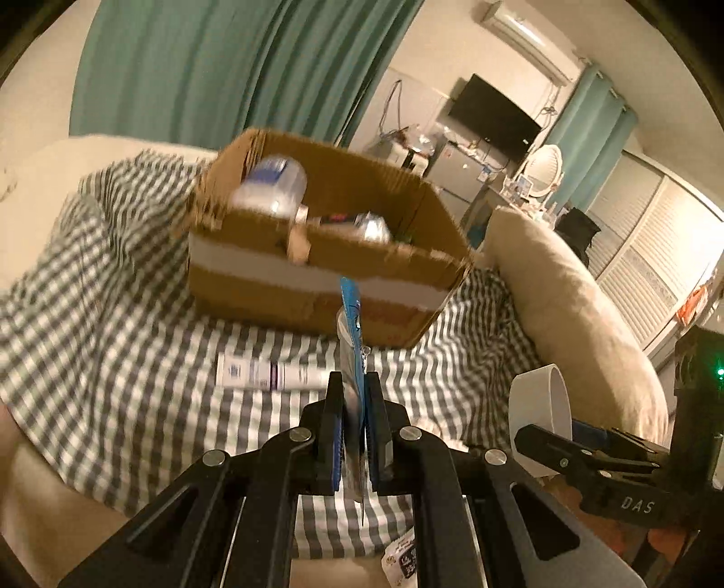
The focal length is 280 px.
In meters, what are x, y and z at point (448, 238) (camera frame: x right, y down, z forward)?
(0.102, -0.078, 0.303)

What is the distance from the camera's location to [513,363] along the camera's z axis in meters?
0.383

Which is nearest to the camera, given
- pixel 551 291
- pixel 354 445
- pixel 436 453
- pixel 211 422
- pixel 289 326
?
pixel 436 453

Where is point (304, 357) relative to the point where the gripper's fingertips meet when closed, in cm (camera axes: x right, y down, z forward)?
(-5.5, 1.7, 14.5)

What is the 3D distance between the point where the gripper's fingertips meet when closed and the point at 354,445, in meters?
0.039

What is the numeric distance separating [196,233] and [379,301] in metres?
0.174

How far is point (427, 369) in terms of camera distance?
333mm

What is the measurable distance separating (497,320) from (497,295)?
0.071 m

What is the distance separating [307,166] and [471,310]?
35.4cm

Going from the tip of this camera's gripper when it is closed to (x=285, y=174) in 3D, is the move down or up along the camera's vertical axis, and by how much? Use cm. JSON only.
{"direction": "up", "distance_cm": 14.9}

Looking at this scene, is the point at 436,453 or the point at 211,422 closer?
the point at 436,453

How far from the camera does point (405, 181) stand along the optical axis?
391 millimetres

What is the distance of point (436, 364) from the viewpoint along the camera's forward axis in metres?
0.345

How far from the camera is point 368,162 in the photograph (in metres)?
0.369

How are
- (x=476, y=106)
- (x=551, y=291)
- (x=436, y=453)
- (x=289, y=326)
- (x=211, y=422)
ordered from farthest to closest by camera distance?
(x=476, y=106) → (x=551, y=291) → (x=289, y=326) → (x=211, y=422) → (x=436, y=453)

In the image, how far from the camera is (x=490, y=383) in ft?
1.167

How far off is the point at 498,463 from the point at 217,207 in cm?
21.2

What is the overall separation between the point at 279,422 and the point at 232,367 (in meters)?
0.066

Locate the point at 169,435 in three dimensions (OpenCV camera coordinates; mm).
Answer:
(-153, 104, 167)

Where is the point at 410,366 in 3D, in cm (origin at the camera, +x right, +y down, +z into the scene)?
(6.1, 7.3, 32.5)

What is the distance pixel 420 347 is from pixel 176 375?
0.286 meters

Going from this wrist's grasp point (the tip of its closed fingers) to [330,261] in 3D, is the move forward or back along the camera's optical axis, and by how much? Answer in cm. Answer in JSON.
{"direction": "forward", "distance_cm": 8.3}

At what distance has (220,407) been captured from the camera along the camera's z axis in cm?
20.6

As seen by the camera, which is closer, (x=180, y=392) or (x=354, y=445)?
(x=354, y=445)

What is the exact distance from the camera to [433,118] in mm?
1833

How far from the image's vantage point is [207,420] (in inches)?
7.63

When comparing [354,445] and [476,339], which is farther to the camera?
[476,339]
